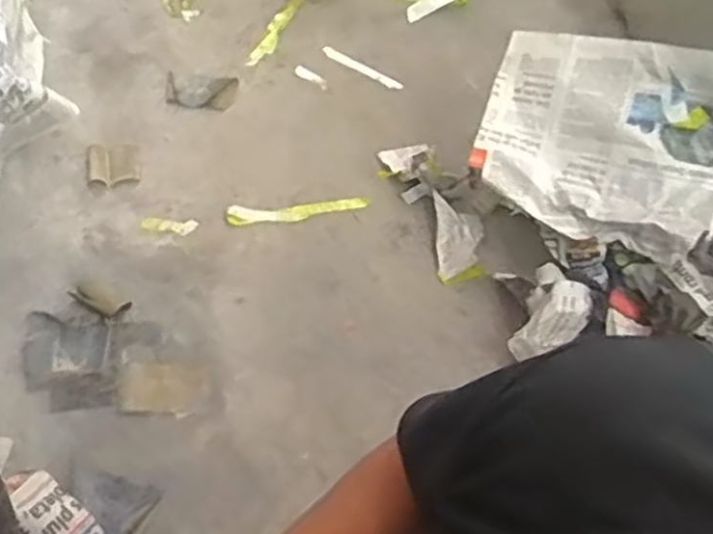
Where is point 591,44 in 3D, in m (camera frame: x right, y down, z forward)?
(0.277, -0.262, 0.901)

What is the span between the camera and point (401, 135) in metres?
1.203

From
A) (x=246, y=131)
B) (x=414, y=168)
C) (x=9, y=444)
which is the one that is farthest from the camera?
(x=246, y=131)

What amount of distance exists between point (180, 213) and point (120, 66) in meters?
0.297

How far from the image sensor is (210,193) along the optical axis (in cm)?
113.9

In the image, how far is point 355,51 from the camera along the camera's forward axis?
1.305 metres

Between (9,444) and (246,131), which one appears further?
(246,131)

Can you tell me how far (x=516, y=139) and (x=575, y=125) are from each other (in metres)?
0.074

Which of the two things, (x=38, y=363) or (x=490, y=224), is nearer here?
(x=38, y=363)

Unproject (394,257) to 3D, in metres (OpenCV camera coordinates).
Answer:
(0.054, -0.013, 1.087)

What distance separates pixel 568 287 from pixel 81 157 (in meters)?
0.757

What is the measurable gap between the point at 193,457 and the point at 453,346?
14.38 inches

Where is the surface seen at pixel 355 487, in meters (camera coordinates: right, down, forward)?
(-0.001, 0.136, 0.463)

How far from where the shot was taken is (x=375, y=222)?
1128mm

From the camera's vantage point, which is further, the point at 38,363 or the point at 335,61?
the point at 335,61

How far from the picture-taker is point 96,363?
992 mm

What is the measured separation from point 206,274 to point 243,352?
0.437ft

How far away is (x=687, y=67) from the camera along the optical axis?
0.833 m

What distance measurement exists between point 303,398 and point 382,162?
0.406 m

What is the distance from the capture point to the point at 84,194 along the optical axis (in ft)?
3.759

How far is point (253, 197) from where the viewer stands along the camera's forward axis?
1.142 meters

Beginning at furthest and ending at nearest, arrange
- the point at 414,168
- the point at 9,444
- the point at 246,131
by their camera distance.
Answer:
the point at 246,131 > the point at 414,168 > the point at 9,444

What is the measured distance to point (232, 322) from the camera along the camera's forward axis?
40.62 inches
